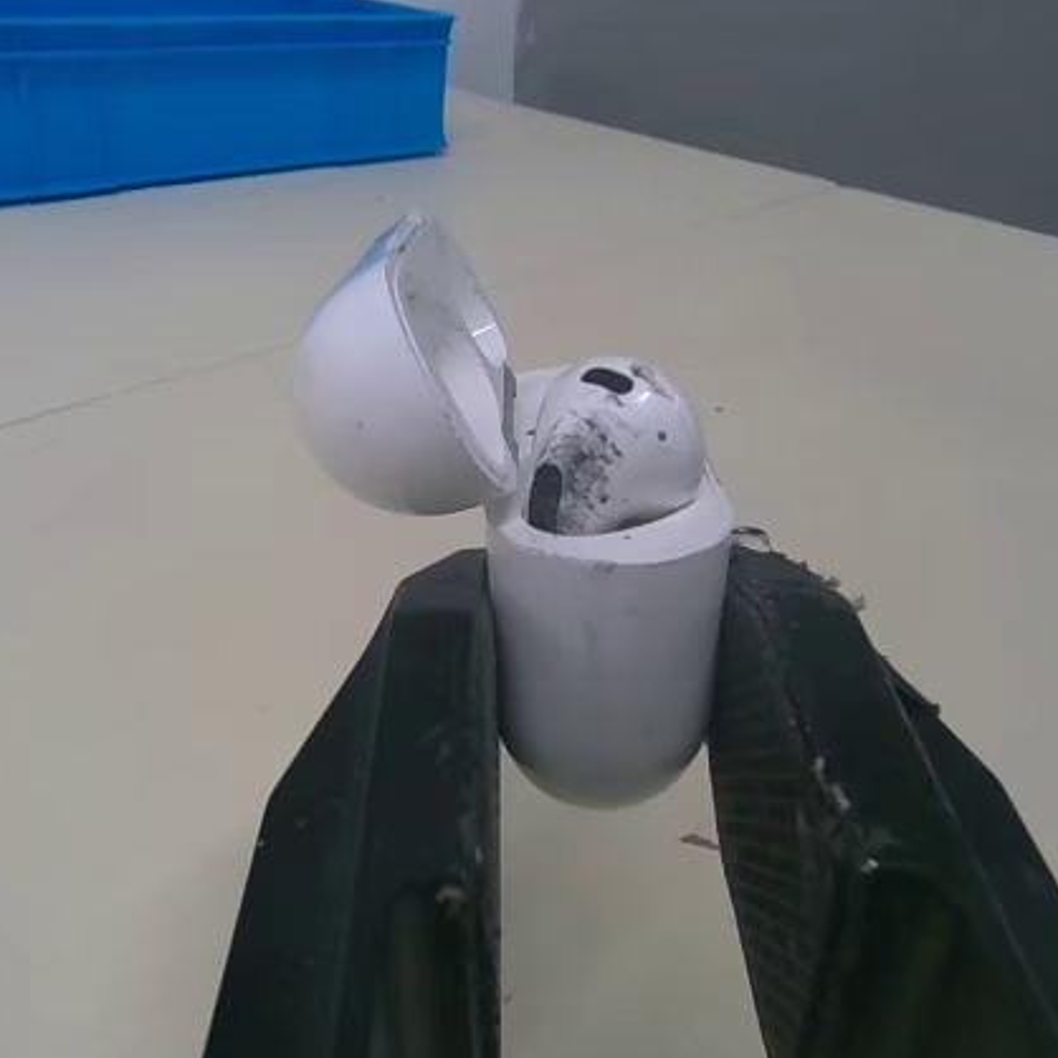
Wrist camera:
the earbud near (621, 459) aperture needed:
1.3 centimeters.
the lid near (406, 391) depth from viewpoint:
7.2 centimeters.
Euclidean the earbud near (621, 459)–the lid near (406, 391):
1.7 centimeters.
